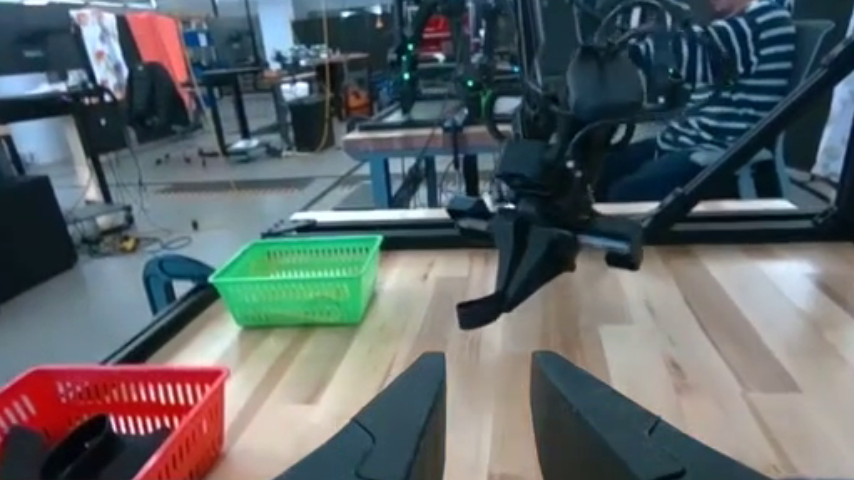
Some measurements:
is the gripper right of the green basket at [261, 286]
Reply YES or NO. YES
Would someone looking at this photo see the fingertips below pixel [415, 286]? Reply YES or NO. YES
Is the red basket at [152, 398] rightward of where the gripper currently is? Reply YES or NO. NO
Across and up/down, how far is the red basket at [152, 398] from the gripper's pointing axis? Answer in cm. left 21.2 cm; down 14.5 cm
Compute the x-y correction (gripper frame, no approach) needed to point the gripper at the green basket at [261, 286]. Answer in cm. left 18.3 cm; down 12.0 cm
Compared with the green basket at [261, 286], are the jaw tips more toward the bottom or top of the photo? bottom
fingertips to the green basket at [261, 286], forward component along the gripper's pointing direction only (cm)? about 37.8 cm
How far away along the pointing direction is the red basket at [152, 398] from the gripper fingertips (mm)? about 224 mm
